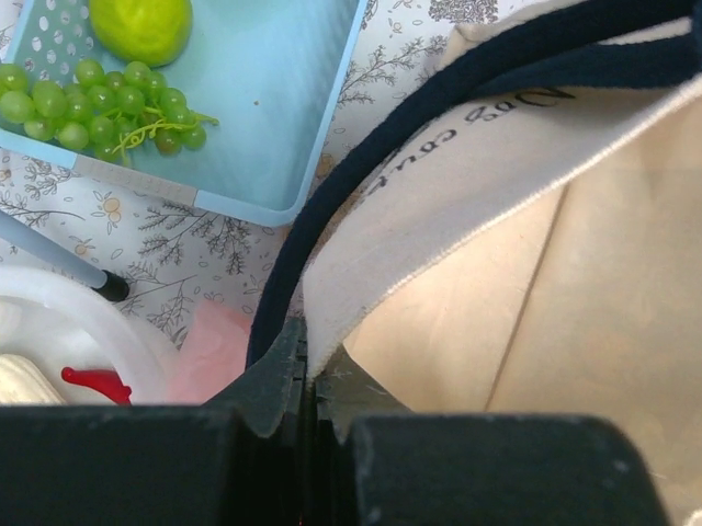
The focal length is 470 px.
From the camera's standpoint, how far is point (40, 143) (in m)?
0.279

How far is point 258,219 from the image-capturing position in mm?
281

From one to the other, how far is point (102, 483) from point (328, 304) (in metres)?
0.077

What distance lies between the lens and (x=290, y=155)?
1.208ft

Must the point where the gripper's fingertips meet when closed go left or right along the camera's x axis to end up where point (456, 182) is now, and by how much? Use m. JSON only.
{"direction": "right", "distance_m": 0.036}

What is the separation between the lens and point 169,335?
0.353m

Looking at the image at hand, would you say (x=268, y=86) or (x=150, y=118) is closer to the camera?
(x=150, y=118)

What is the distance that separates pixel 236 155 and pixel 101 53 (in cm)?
13.4

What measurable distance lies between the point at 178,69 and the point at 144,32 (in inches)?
1.99

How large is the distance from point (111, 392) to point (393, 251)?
31.1cm

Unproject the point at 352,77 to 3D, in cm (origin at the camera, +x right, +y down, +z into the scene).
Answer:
(0.1, -14.8, 37.8)

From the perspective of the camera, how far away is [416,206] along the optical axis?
0.107 meters

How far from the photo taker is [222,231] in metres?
0.362

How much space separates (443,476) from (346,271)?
0.078 m

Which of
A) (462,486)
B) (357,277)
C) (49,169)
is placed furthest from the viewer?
(49,169)

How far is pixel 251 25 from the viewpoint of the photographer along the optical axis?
0.376 metres

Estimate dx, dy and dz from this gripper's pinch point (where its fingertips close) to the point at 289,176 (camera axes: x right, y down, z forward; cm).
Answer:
(-3.6, -8.7, 21.7)

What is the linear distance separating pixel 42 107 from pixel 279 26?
0.192 m

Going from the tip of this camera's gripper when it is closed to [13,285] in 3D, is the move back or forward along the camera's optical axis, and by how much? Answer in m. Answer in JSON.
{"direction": "forward", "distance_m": 0.061}

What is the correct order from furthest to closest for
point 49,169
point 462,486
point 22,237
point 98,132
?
point 49,169 > point 98,132 > point 22,237 > point 462,486

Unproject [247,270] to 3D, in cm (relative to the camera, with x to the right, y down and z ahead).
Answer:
(-8.1, 0.6, 36.0)

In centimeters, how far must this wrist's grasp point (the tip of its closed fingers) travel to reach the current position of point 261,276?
22.0

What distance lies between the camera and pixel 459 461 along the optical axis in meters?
0.032

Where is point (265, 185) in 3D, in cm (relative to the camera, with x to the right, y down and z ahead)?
(-6.7, -6.0, 36.3)

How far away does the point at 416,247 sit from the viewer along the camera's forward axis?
0.322ft

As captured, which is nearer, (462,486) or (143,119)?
(462,486)

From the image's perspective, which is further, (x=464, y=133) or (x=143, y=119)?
(x=143, y=119)
